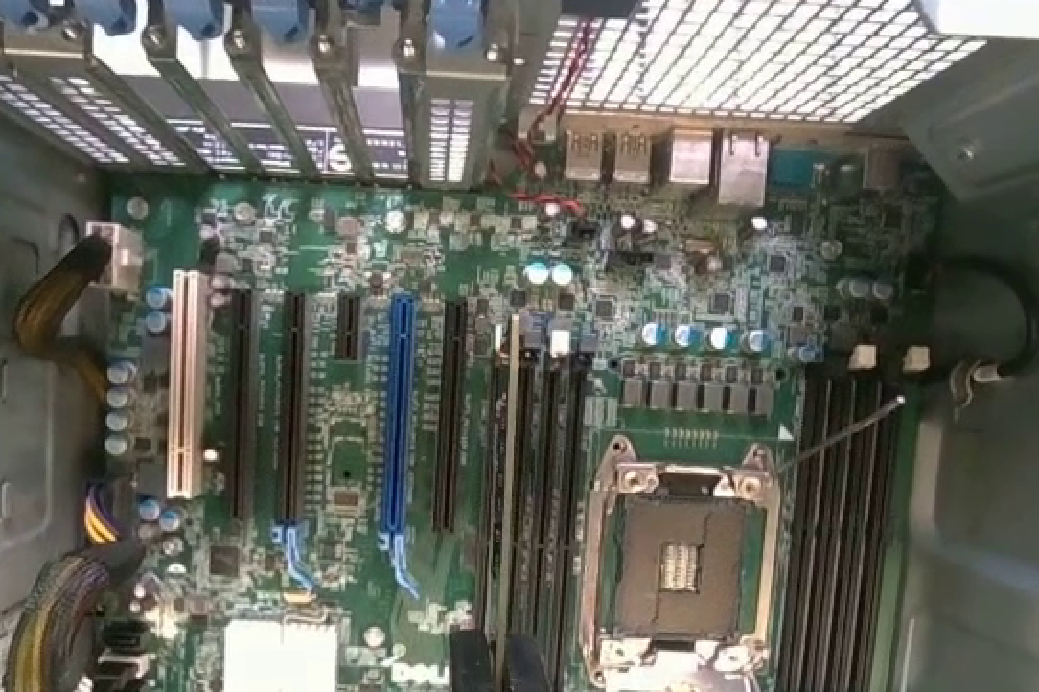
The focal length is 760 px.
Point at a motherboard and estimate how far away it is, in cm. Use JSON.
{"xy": [411, 416], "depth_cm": 29.4}
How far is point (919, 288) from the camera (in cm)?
29.1
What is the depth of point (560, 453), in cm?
29.5
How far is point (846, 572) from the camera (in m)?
0.298
